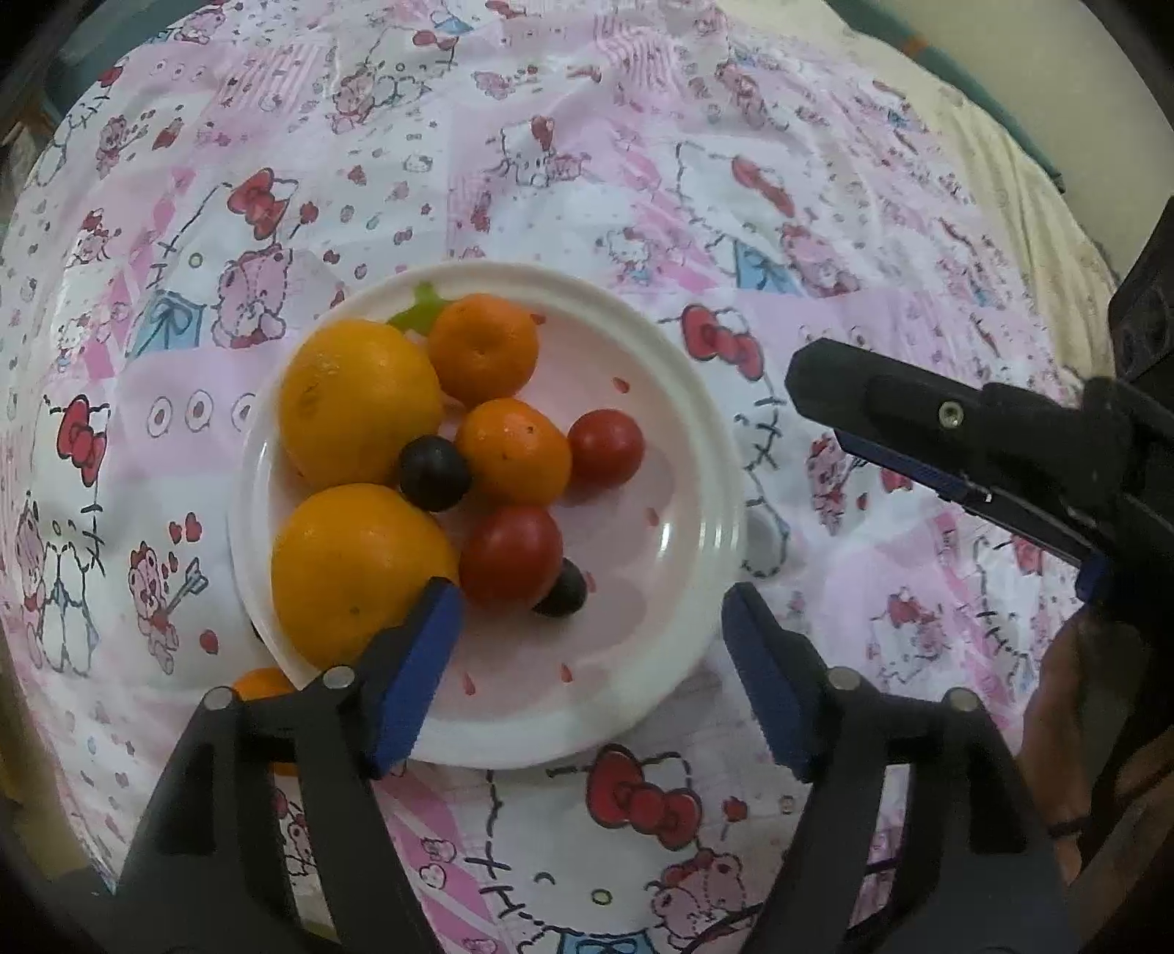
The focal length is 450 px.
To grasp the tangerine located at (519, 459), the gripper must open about 4.2 cm.
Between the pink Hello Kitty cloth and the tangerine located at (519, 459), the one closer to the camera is the tangerine.
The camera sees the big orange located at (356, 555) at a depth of 11.0 cm.
